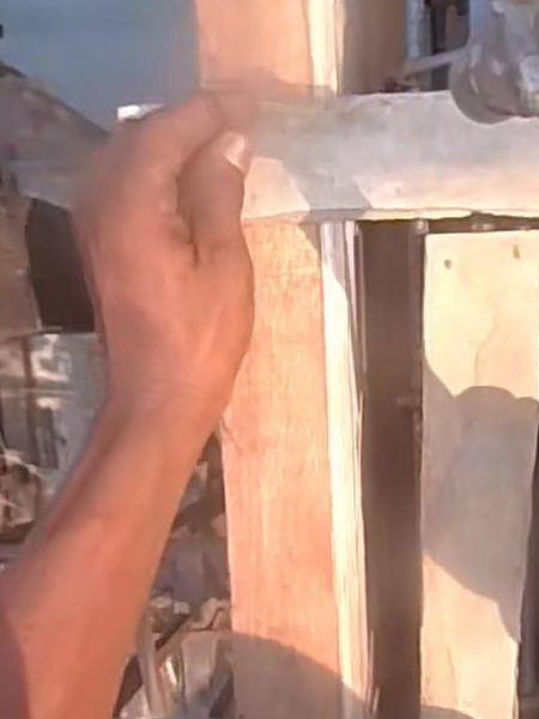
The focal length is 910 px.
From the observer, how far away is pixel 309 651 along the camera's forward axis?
1.536ft

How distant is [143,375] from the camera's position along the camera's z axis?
38.1 cm

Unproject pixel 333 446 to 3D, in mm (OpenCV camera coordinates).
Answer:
(33, 45, 470)

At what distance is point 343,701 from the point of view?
0.465 m

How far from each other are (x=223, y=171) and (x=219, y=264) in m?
0.043

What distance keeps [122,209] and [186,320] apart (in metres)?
0.049

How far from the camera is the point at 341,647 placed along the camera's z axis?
467 millimetres

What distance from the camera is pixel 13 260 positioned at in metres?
0.456

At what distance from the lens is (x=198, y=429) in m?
0.382

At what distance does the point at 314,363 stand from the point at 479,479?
108mm

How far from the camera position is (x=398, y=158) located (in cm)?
44.6

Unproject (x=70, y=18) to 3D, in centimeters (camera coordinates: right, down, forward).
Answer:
(-42.6, -73.3, 221.3)

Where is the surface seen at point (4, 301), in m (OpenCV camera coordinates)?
(-0.118, -0.024, 0.438)

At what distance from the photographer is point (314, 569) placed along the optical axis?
469 millimetres

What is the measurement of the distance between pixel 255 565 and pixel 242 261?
16.3cm

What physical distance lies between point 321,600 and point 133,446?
159mm

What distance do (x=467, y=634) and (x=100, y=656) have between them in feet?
0.748

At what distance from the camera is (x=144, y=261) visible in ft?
1.251
